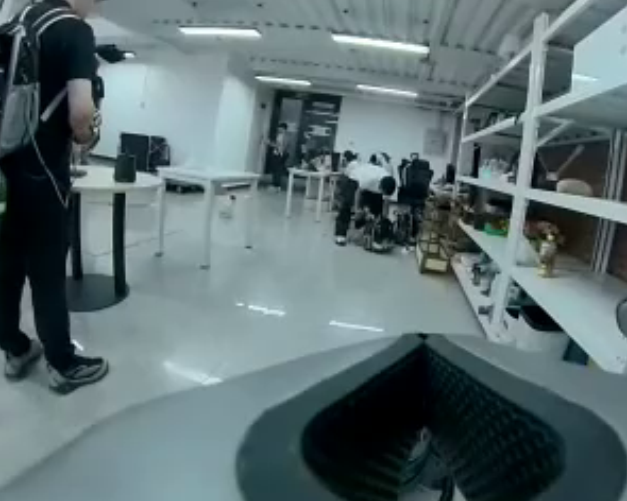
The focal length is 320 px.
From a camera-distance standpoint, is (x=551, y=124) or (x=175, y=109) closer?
(x=551, y=124)

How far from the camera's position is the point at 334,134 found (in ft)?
18.271

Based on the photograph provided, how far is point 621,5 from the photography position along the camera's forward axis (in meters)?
0.617

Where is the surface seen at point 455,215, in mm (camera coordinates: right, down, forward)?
(1423, -329, 3033)

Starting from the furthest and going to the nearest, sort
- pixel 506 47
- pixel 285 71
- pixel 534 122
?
pixel 285 71 > pixel 506 47 > pixel 534 122

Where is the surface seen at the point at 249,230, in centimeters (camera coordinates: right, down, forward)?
(-66.7, -20.1, 350.6)

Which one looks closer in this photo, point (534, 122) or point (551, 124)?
point (534, 122)

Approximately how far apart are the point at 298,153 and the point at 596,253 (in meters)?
5.049

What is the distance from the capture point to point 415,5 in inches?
110.81

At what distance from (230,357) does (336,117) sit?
481.9 cm

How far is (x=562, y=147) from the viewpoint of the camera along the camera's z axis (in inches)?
71.42

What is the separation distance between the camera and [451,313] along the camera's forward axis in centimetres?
226.4

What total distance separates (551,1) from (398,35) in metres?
2.506

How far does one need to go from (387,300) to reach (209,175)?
1757mm

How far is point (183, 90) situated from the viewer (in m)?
5.554

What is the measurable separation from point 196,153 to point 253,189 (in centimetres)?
311.3

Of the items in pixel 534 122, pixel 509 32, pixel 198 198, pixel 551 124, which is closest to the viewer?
pixel 534 122

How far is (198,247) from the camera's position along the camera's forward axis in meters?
3.317

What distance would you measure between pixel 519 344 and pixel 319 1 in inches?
159.30

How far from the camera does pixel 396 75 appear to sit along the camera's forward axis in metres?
4.819

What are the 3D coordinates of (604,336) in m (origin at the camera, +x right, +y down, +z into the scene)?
(0.847, 0.317, 0.726)

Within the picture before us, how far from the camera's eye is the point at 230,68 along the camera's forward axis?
17.480 feet

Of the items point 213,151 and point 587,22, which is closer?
point 587,22
